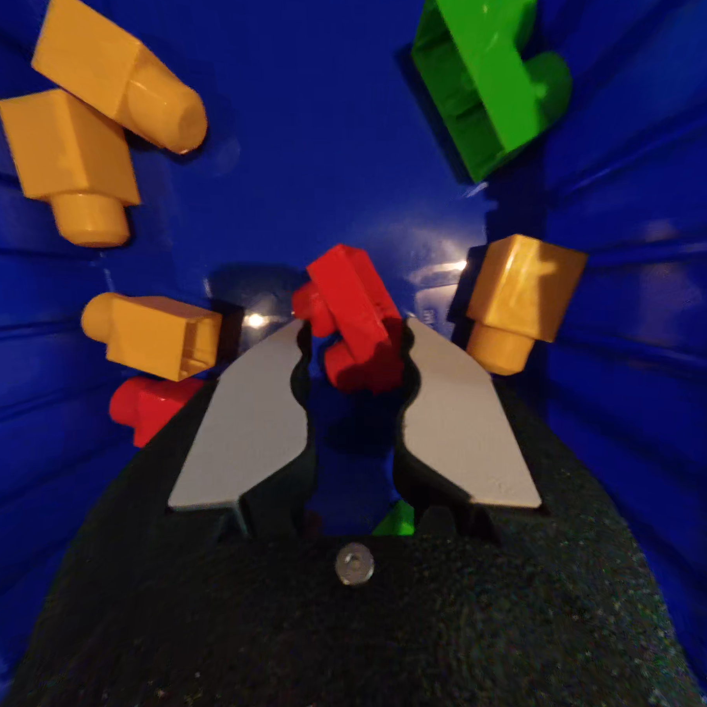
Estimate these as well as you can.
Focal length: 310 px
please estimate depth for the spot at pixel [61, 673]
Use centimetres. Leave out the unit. 4.2
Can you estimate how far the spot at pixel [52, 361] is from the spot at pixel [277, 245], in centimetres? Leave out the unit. 11.8
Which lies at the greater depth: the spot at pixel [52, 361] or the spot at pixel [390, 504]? spot at pixel [390, 504]
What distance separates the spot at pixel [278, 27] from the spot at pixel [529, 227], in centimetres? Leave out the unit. 15.1
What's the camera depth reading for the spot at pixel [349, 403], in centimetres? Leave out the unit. 18.0
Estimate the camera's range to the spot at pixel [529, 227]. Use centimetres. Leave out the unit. 15.3
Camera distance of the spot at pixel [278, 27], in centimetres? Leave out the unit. 14.5
